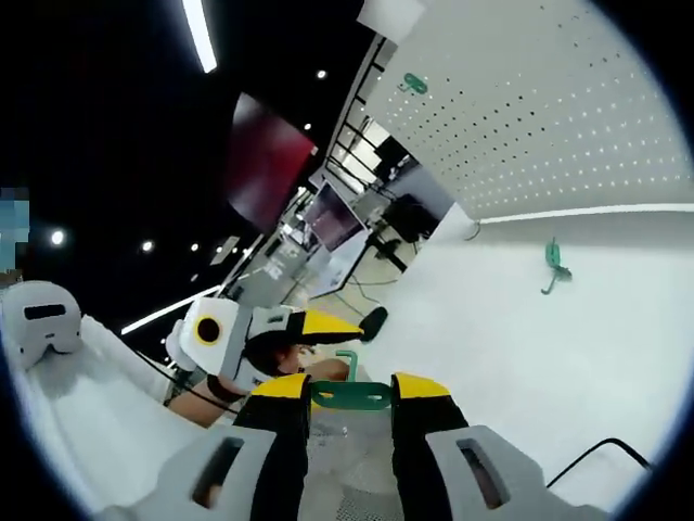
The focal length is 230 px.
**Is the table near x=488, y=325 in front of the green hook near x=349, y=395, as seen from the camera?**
no

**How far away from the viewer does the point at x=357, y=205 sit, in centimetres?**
508.4

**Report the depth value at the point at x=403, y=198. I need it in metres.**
2.564

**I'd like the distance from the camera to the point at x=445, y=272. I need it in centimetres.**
47.3

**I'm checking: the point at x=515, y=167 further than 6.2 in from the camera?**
yes

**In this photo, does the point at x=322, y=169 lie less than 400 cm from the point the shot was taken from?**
no

